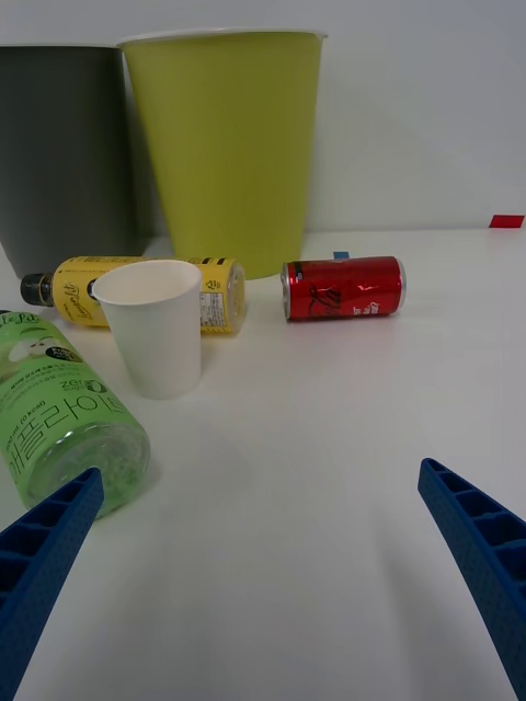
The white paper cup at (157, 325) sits 11 inches from the camera.
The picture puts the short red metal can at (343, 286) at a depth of 15 inches.
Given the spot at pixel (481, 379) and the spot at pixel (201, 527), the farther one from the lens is the spot at pixel (481, 379).
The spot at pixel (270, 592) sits 7 inches from the camera.
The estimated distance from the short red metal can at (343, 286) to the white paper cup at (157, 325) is 7 inches.
